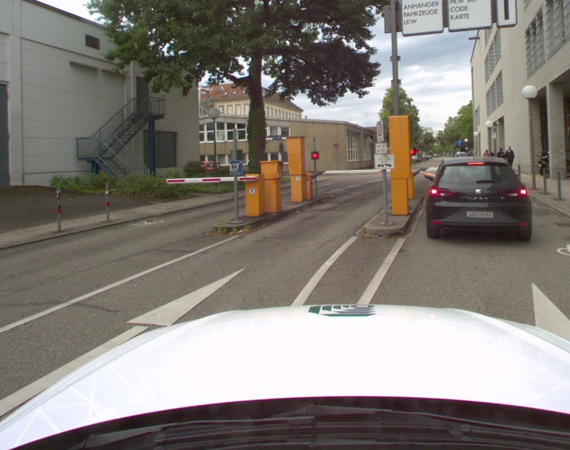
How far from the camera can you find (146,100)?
24.2m

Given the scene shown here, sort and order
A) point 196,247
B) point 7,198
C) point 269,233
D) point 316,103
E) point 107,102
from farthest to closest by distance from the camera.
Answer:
point 316,103, point 107,102, point 7,198, point 269,233, point 196,247

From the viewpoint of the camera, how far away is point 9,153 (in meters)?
17.8

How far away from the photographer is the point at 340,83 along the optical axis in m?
23.2

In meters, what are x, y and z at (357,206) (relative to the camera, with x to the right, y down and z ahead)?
(2.21, -0.54, 11.86)

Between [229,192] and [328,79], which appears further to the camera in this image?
[328,79]

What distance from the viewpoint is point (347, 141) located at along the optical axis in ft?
133

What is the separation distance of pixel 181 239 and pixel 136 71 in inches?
729

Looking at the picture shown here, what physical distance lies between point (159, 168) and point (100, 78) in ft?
20.6

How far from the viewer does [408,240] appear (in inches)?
274

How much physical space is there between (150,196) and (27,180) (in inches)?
252

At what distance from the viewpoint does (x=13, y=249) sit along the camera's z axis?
28.4ft

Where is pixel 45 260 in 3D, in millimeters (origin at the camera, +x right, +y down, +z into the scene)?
(-3936, 517, 7517)

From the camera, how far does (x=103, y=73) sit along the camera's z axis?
2144 cm

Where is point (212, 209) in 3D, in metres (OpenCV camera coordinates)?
(-2.30, -0.59, 13.82)

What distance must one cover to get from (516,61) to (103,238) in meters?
28.5

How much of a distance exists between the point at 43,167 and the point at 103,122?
12.9 feet

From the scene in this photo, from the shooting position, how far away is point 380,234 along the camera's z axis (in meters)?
7.41

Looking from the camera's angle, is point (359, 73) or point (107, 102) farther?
point (107, 102)

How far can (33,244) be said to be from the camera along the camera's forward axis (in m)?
9.26

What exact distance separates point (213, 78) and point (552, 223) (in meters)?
14.3

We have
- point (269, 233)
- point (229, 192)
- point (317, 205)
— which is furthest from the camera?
point (229, 192)

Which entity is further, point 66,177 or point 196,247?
point 66,177
